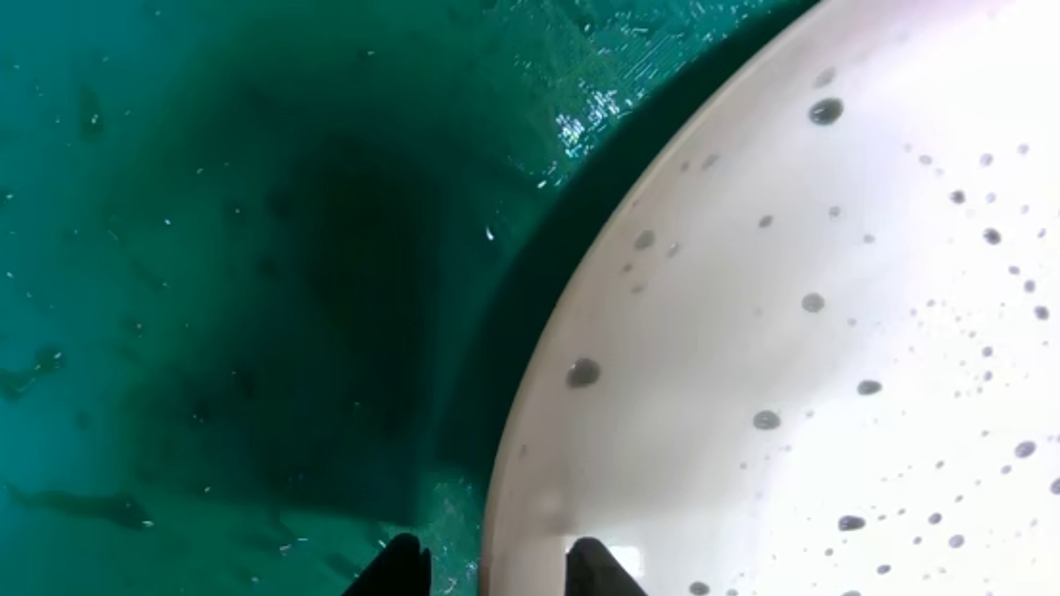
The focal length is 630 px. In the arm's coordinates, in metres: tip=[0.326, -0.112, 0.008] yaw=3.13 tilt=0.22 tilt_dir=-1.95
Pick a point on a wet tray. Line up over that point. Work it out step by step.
Wet tray: at (114, 288)
Going straight down, the gripper lands at: (488, 538)
Gap right in the image ≈ -0.056 m
Gap up in the image ≈ 0.041 m
Image right, in the arm's axes = (cos(yaw), sin(yaw)) = (cos(3.13), sin(3.13)) = (-1.000, 0.012)
Image up, in the arm's axes = (-sin(yaw), cos(yaw)) = (-0.012, -1.000)
Move = gap right · image right + gap up · image up = -0.056 · (-1.000, 0.012) + 0.041 · (-0.012, -1.000) = (0.056, -0.042) m
Target = tip + move = (0.326, -0.112) + (0.056, -0.042) = (0.382, -0.154) m
Length of the move = √(0.056² + (-0.042)²) = 0.070 m
Lined up already (within 0.02 m)? 0.070 ≥ 0.02, so no
